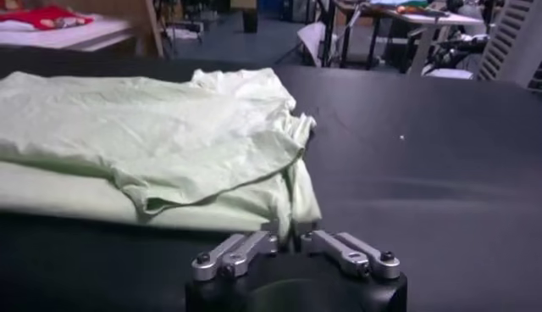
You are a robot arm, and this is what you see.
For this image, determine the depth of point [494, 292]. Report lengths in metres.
~0.210 metres
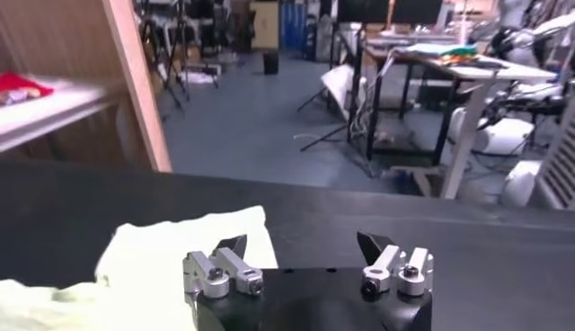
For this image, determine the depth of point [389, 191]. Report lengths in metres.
~1.824 metres
